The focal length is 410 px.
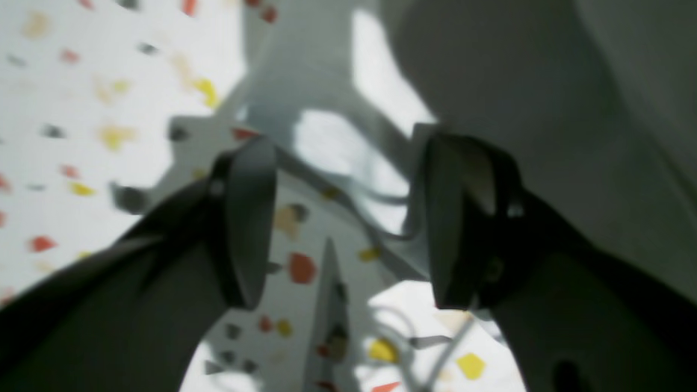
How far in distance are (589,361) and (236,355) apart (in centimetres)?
16.5

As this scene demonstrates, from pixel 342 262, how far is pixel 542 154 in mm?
89

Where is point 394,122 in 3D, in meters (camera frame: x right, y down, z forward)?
(0.017, -0.027, 0.148)

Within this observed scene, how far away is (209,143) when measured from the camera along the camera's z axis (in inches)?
6.85

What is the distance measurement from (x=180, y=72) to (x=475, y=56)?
0.12 m

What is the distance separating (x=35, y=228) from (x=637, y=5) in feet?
0.89

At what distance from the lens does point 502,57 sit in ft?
0.46

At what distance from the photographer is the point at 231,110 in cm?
16.9

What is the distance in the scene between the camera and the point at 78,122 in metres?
0.19

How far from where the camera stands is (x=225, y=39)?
0.538 feet

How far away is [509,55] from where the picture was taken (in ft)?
0.46

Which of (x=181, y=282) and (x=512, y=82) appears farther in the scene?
(x=512, y=82)

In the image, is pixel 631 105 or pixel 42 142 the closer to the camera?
pixel 631 105

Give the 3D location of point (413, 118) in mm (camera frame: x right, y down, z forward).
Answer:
(24, -29, 148)

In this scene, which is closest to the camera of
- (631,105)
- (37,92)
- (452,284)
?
(452,284)

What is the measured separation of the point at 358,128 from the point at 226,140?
5.9 centimetres

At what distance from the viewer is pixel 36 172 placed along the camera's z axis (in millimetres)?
197

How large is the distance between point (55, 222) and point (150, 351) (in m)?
0.17

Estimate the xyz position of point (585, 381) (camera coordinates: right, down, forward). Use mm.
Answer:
(38, 29, 63)

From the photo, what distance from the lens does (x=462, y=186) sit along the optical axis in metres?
0.09

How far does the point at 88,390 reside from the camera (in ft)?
0.19

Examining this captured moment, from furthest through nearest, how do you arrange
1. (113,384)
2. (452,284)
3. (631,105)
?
(631,105) > (452,284) > (113,384)
